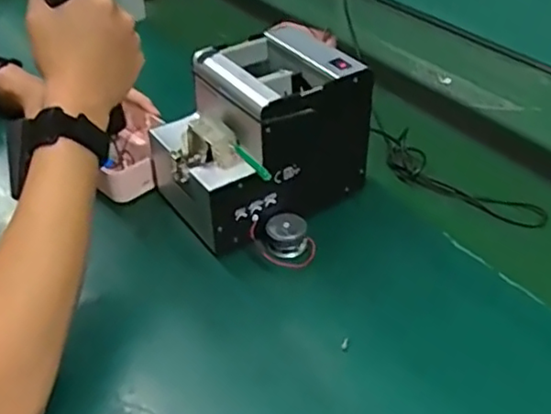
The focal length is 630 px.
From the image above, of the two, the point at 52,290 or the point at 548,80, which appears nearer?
the point at 52,290

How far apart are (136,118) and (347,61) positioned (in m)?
0.259

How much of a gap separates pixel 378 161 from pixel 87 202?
0.350 metres

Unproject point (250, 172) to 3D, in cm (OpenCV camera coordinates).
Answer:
(-2.2, -3.1, 56.6)

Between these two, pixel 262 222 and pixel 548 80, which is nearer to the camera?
pixel 262 222

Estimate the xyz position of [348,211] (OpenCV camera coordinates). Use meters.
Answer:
(0.074, 0.005, 0.634)

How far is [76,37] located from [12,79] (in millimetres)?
320

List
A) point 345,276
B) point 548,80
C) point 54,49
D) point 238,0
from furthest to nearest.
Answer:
1. point 238,0
2. point 548,80
3. point 345,276
4. point 54,49

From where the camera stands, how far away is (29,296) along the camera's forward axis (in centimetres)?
43.1

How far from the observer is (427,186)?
69.9 centimetres

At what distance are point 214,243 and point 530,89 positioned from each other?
612mm

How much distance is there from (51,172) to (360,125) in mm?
291

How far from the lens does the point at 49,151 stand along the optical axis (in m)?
0.480

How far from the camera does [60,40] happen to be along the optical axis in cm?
51.4

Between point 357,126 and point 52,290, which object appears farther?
point 357,126

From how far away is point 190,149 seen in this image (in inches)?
23.10

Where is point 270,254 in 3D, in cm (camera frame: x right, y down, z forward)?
(-0.4, 4.4, 57.8)

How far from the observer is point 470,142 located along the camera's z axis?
0.764 metres

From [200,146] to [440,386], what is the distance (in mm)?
294

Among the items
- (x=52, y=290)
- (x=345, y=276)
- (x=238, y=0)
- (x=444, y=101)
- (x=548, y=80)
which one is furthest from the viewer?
(x=238, y=0)

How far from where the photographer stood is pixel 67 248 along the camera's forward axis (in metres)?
0.460

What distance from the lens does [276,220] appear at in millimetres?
601

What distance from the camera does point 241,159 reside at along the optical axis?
1.890 ft
